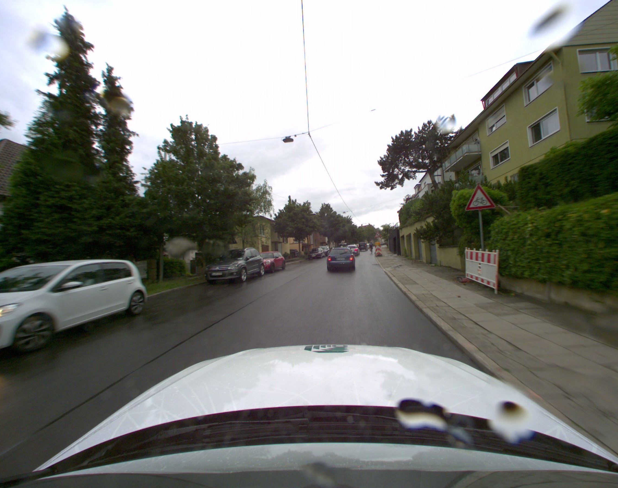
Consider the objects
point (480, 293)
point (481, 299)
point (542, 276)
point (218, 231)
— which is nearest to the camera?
point (542, 276)

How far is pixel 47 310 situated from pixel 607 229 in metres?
9.34

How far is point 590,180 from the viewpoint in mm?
5047

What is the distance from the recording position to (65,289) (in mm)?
5170

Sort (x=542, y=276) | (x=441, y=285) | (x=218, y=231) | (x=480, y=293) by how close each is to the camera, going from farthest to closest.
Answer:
(x=218, y=231)
(x=441, y=285)
(x=480, y=293)
(x=542, y=276)

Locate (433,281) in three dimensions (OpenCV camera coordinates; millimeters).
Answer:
(4213, 1252, 8647)

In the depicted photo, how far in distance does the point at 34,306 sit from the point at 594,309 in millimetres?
9354

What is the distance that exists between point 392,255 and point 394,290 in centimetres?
2015

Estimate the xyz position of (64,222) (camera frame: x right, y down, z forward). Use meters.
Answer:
(-10.63, -0.95, 12.16)

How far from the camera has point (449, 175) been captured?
1145cm

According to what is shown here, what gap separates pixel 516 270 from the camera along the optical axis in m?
5.94

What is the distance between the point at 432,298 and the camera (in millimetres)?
6381

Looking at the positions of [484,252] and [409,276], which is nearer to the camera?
[484,252]

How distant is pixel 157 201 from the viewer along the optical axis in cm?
1561

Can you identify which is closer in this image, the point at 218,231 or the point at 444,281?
the point at 444,281

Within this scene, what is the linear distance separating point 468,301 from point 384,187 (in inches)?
1113

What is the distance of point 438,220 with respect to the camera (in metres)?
12.7

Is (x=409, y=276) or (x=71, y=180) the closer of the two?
(x=409, y=276)

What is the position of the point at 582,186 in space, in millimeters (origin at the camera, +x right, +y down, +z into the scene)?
(5713, -1188, 5204)

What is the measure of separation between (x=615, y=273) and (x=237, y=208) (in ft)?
51.7

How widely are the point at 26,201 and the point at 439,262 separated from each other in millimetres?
19462

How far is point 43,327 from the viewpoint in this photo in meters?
4.70

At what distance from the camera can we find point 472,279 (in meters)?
8.10
